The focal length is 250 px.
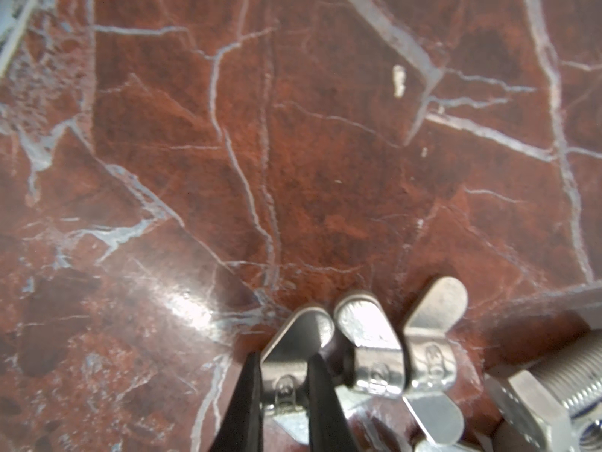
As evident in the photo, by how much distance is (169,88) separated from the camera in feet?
0.254

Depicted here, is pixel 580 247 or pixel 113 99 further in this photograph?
pixel 580 247

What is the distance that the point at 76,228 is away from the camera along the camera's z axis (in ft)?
0.272

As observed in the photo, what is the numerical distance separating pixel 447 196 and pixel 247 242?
0.238 feet

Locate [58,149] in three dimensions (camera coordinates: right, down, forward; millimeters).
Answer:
(-78, -23, 78)

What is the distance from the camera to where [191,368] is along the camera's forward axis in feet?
0.316

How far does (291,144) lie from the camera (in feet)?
0.275

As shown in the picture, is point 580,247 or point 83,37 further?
point 580,247

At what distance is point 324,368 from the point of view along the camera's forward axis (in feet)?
0.276

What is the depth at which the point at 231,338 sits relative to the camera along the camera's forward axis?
9.5 centimetres

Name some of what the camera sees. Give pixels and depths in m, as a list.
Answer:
- silver wing nut (298, 332): 0.087 m

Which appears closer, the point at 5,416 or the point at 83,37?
the point at 83,37

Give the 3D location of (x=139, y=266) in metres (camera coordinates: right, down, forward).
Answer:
(-0.057, 0.013, 0.087)

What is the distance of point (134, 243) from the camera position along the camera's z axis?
0.085 meters

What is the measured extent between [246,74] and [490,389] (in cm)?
14.3

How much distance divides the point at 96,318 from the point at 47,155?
0.177ft

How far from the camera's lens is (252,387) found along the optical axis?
7.6 centimetres

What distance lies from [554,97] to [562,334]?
86 millimetres
